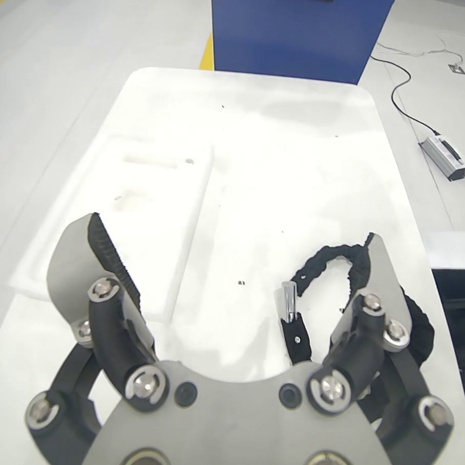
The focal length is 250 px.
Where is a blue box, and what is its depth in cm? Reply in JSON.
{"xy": [296, 12], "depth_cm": 53.5}
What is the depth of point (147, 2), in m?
2.18
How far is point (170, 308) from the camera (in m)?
0.31
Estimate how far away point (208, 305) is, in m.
0.33
